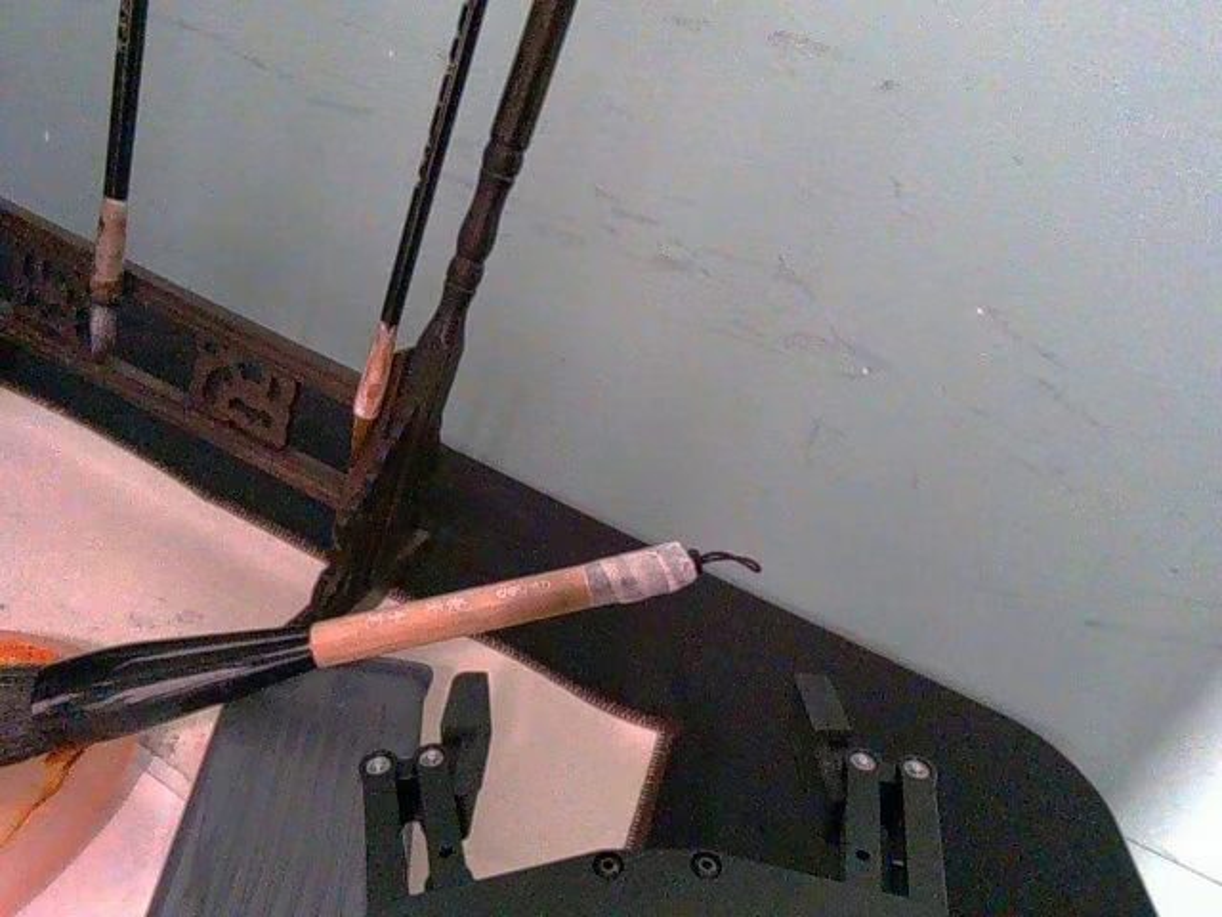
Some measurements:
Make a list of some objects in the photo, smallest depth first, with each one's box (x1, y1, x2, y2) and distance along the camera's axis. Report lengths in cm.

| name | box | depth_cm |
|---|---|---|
| large calligraphy brush | [0, 543, 758, 766] | 20.5 |
| orange ceramic bowl | [0, 630, 137, 917] | 21.2 |
| large calligraphy brush | [90, 0, 149, 357] | 29.1 |
| beige felt mat | [0, 388, 668, 917] | 31.1 |

